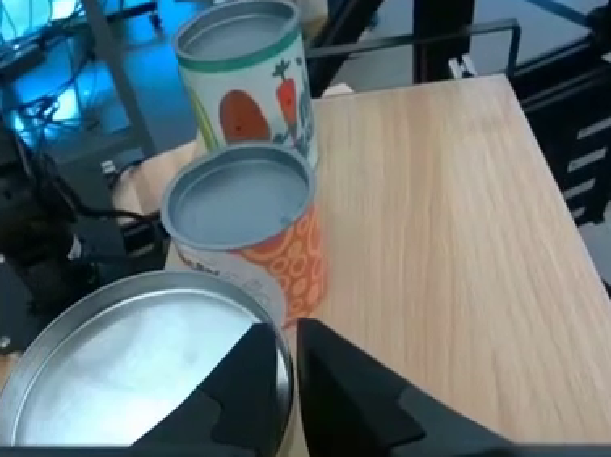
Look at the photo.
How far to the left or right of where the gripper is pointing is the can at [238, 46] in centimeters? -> 0.9 centimetres to the left
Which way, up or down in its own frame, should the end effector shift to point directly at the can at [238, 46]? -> up
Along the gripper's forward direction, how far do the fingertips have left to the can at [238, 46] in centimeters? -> 14.4 centimetres
